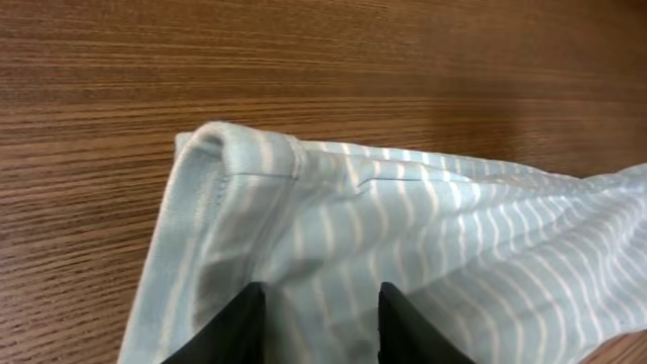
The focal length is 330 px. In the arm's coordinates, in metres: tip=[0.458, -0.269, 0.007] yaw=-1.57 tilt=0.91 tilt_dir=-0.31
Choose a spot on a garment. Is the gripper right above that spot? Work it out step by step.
Garment: pixel (506, 242)
Spot straight below the gripper: (304, 301)
Error right in the image ~ 0.098 m
Error up in the image ~ 0.029 m
Image right, in the arm's axes = (cos(yaw), sin(yaw)) = (cos(-1.57), sin(-1.57)) = (0.001, -1.000)
Image up, in the arm's axes = (-sin(yaw), cos(yaw)) = (1.000, 0.001)
Move = error right * image right + error up * image up = 0.098 * (0.001, -1.000) + 0.029 * (1.000, 0.001) = (0.029, -0.098) m
Target = tip + move = (0.458, -0.269) + (0.029, -0.098) = (0.487, -0.367) m
Distance to move = sqrt(0.029**2 + (-0.098)**2) = 0.102 m
Lined up (within 0.02 m)? 0.102 >= 0.02, so no
